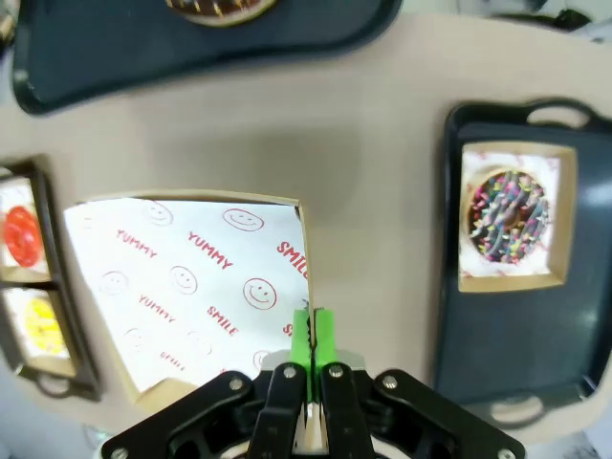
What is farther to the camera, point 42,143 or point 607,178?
point 42,143

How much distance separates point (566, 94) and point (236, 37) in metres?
0.36

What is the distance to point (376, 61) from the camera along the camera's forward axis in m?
0.30

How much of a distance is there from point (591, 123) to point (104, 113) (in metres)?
0.57

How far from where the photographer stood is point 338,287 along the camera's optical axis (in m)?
0.37

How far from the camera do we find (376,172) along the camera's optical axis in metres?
0.33

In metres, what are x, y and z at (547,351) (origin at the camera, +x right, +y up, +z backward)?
(0.310, -0.150, -0.364)

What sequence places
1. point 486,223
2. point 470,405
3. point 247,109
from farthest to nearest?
1. point 470,405
2. point 247,109
3. point 486,223

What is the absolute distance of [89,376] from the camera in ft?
1.44

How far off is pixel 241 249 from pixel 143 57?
31.4 centimetres

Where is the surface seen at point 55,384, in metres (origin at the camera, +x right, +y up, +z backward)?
(-0.471, -0.273, -0.477)

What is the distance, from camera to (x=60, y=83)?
338 mm

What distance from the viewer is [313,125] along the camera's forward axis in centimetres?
32.9

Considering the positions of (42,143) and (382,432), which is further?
(42,143)

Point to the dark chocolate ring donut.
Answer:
(216, 7)

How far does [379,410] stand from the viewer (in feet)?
0.31

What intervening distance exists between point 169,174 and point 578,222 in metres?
0.47

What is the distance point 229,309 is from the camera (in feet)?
0.52
